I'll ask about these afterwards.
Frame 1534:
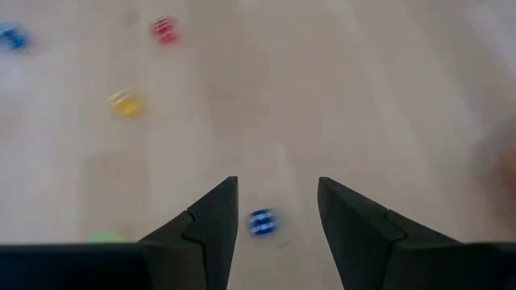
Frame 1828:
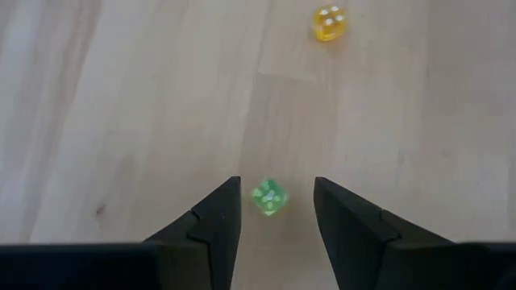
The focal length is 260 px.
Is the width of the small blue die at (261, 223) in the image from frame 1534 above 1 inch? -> No
